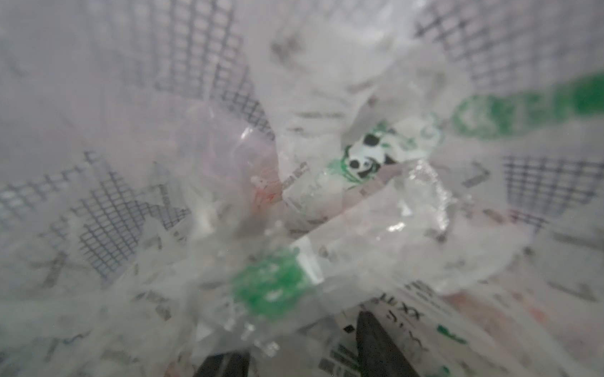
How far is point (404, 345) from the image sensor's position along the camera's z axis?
68mm

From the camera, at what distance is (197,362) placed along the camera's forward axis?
0.224 feet

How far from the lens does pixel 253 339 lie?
6.6cm

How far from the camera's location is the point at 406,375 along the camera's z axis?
6.2 cm

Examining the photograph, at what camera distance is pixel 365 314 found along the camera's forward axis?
0.289 ft

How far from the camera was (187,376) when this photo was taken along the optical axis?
71 mm

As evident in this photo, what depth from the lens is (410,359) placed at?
7.6cm
